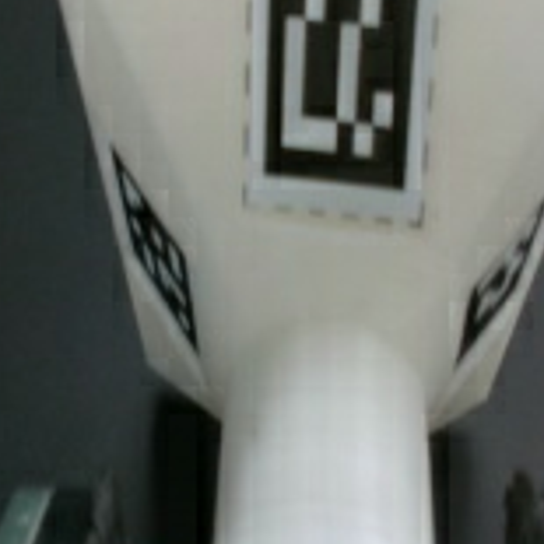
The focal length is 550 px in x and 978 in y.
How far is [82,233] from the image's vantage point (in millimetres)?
182

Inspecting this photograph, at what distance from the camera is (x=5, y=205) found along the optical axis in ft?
0.614

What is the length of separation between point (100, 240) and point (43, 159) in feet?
0.114

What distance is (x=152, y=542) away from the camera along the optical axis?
13.5 centimetres

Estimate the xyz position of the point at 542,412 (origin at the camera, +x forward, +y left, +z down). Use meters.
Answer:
(0.153, -0.075, 0.022)

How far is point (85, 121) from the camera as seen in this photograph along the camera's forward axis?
208 millimetres

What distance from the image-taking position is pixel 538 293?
0.567ft

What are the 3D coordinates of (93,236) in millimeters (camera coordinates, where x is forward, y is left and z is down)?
(181, 58, -6)

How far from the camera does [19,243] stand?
0.588 feet

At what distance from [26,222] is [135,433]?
0.213 feet

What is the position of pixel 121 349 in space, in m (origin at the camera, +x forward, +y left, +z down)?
(0.161, 0.043, 0.012)

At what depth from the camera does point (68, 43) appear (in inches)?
9.16

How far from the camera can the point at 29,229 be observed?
0.182m

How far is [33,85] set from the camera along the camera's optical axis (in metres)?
0.218

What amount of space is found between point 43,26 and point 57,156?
57 mm
